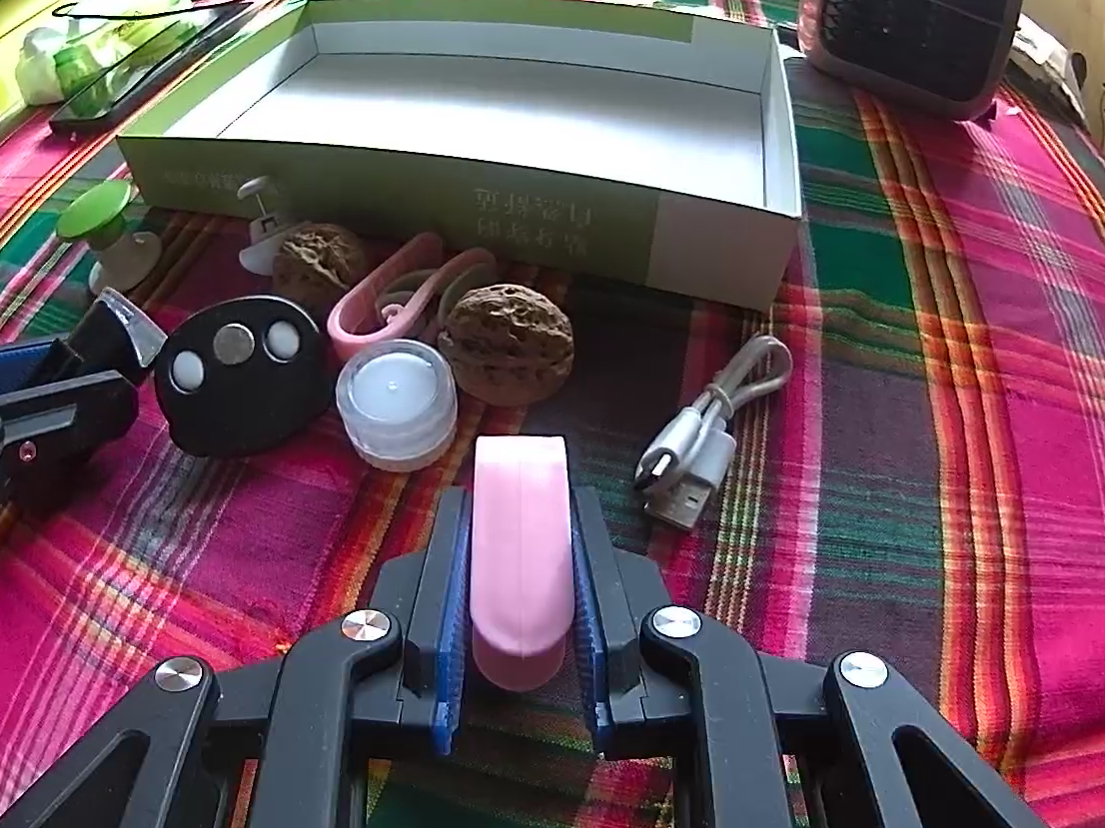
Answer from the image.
To move the black key fob to the centre of the picture, should it be slid right or left? right
Taking x to grow rightward, would the offset dx = x_object - x_centre for the black key fob be negative or positive? negative
A scanner reads this picture one horizontal line at a time, beginning with the bottom line. Which of the pink clip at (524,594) or the black key fob does it reach first? the pink clip
Were the photo printed and hung upside down on a wall, which of the pink clip or the walnut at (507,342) would be seen nearer the ceiling? the pink clip
